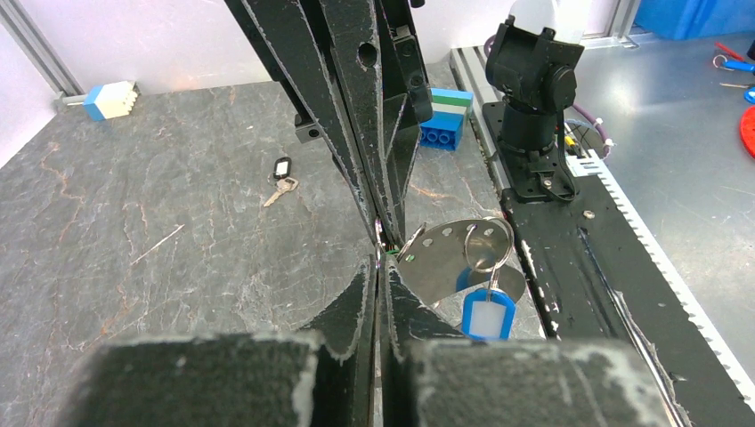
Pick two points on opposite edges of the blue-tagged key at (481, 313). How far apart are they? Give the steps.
Physical span ≈ 2.3 cm
Edges: (462, 312), (512, 316)
Span in the image = √((512 − 462)² + (316 − 312)²) = 50 px
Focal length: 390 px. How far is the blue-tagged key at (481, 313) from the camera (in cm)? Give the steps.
Distance from the camera = focal length × physical span / span in the image = 390 × 2.3 / 50 = 17.9 cm
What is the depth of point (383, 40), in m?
0.172
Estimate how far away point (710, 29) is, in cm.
62.5
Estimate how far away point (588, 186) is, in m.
0.433
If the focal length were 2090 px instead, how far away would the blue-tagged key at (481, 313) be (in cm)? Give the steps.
Distance from the camera = focal length × physical span / span in the image = 2090 × 2.3 / 50 = 96.1 cm
